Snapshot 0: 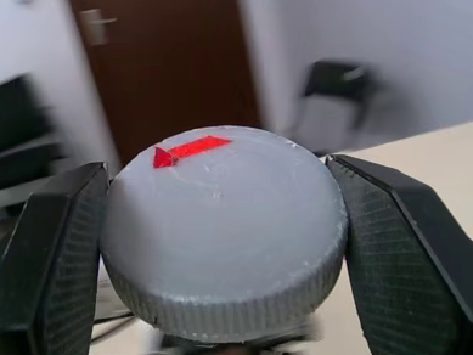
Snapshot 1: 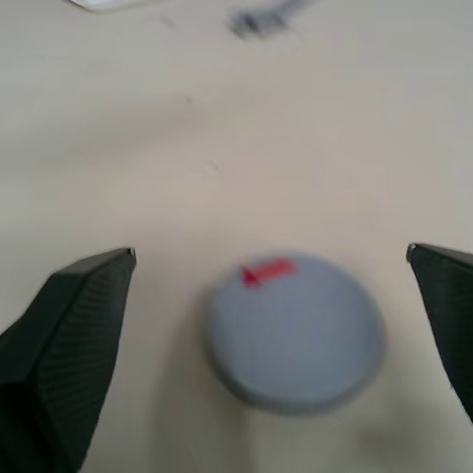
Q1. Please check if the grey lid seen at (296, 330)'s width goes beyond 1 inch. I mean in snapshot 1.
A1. Yes.

